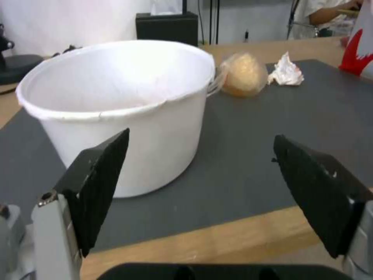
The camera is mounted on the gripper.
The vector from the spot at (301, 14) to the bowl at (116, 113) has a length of 2407 mm.
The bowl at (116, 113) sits 151 mm from the camera.
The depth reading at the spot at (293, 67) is 461 mm.
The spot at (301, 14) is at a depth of 1958 mm.
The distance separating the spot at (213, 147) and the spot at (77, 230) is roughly 223 mm.
